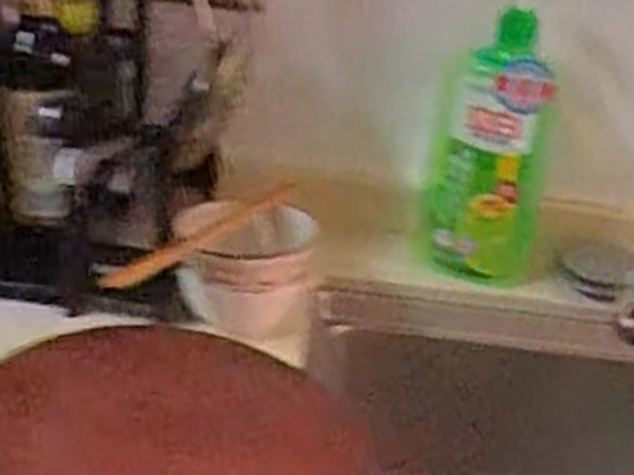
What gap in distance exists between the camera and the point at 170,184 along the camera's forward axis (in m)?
0.811

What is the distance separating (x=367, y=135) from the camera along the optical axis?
1.159 m

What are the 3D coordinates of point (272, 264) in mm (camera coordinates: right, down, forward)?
(-33, 20, 723)

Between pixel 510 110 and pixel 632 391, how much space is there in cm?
30.3

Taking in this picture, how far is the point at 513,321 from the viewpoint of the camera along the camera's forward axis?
34.67 inches

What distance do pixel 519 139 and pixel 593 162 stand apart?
0.126 metres

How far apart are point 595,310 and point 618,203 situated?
115 millimetres

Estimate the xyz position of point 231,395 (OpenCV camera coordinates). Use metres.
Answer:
(-0.056, 0.104, 0.644)

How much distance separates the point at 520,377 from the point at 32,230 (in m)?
0.457

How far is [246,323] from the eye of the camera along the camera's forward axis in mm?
763

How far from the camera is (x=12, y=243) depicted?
2.522ft

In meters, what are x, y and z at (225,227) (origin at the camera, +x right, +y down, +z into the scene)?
(-0.072, -0.008, 0.770)

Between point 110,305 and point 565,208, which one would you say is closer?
point 110,305

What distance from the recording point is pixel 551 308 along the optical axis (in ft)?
2.856

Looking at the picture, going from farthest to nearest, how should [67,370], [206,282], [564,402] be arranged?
[564,402] → [206,282] → [67,370]

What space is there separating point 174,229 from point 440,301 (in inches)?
10.57

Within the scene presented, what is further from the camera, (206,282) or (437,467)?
(437,467)

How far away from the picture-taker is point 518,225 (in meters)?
0.874

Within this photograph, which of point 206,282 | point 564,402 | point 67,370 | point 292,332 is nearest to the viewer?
point 67,370

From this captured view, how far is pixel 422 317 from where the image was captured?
88.9cm

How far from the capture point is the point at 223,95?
0.708 meters

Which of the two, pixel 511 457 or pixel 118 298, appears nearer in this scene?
pixel 118 298

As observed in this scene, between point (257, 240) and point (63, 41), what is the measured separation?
20.8 centimetres
